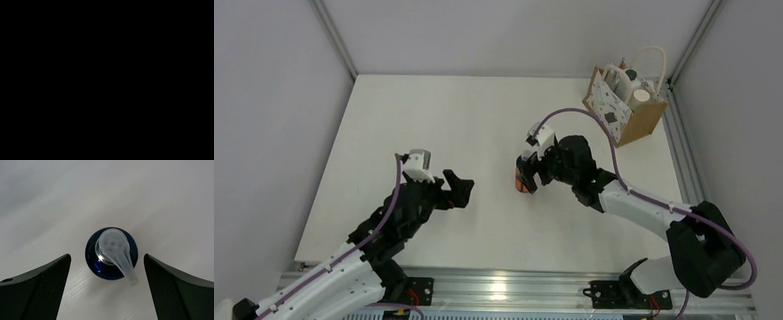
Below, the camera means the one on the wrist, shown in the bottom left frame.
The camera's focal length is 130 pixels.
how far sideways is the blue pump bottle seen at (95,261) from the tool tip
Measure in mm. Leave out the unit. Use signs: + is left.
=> 12
